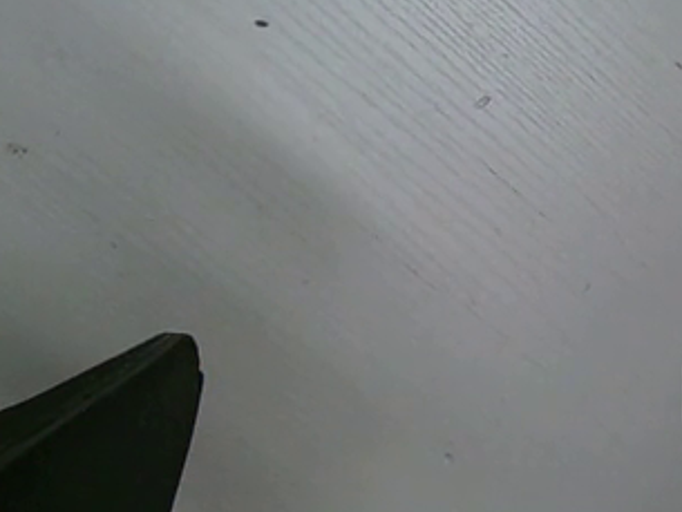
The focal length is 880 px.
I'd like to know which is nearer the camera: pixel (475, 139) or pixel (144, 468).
Pixel (144, 468)

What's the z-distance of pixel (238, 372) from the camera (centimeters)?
28.7cm

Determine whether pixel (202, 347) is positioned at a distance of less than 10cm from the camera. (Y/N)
N

